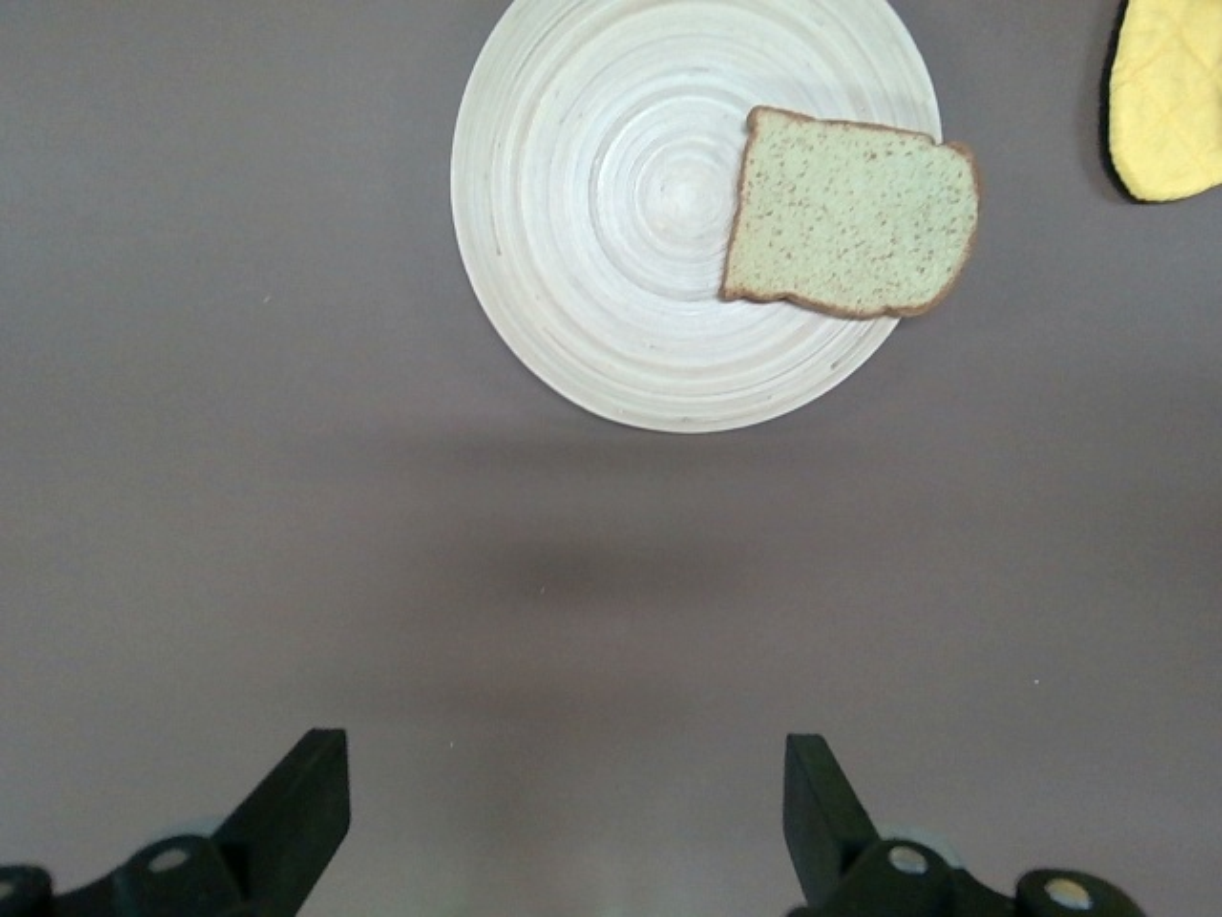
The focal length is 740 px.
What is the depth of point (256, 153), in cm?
48.0
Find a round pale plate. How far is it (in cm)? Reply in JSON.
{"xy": [600, 134], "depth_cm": 46.8}
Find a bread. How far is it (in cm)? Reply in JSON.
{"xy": [854, 220], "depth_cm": 44.6}
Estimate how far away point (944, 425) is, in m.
0.521
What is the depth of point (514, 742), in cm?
58.1
